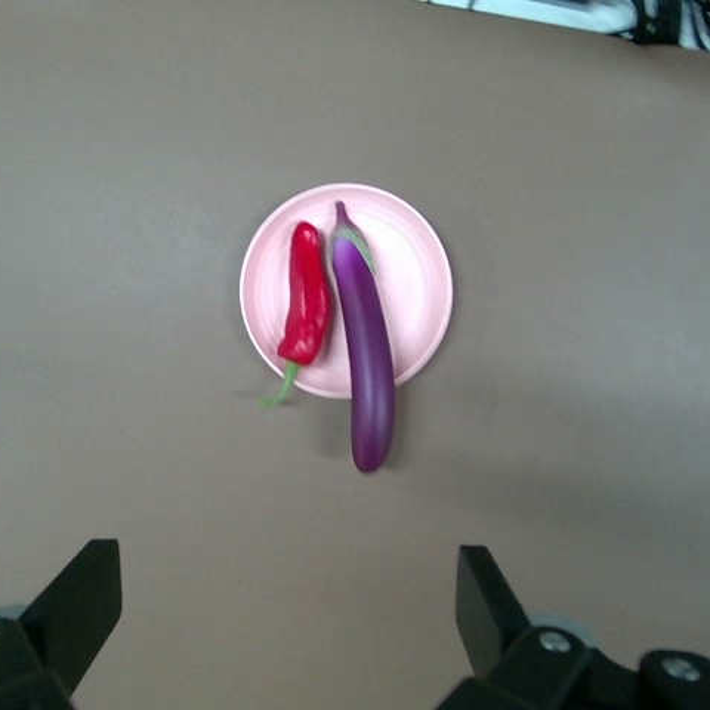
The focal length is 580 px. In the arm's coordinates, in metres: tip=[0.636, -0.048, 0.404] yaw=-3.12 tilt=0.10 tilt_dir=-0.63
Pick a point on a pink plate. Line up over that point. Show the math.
Pink plate: at (414, 277)
Where the gripper would land: (350, 413)
Gap right in the picture ~ 0.065 m
Gap up in the picture ~ 0.131 m
Picture right, in the arm's axes = (cos(yaw), sin(yaw)) = (cos(-3.12), sin(-3.12)) = (-1.000, -0.022)
Picture up, in the arm's axes = (-sin(yaw), cos(yaw)) = (0.022, -1.000)
Move = gap right * picture right + gap up * picture up = 0.065 * (-1.000, -0.022) + 0.131 * (0.022, -1.000) = (-0.062, -0.132) m
Goal = tip + move = (0.636, -0.048) + (-0.062, -0.132) = (0.574, -0.180) m
Length of the move = sqrt((-0.062)**2 + (-0.132)**2) = 0.146 m
Lined up before moving (within 0.02 m)? 0.146 >= 0.02, so no
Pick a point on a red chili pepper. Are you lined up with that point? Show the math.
Red chili pepper: at (309, 306)
Where the gripper would land: (350, 413)
Gap right in the picture ~ -0.033 m
Gap up in the picture ~ 0.103 m
Picture right, in the arm's axes = (cos(yaw), sin(yaw)) = (cos(-3.12), sin(-3.12)) = (-1.000, -0.022)
Picture up, in the arm's axes = (-sin(yaw), cos(yaw)) = (0.022, -1.000)
Move = gap right * picture right + gap up * picture up = -0.033 * (-1.000, -0.022) + 0.103 * (0.022, -1.000) = (0.035, -0.102) m
Goal = tip + move = (0.636, -0.048) + (0.035, -0.102) = (0.671, -0.150) m
Length of the move = sqrt(0.035**2 + (-0.102)**2) = 0.108 m
Lined up (within 0.02 m)? 0.108 >= 0.02, so no
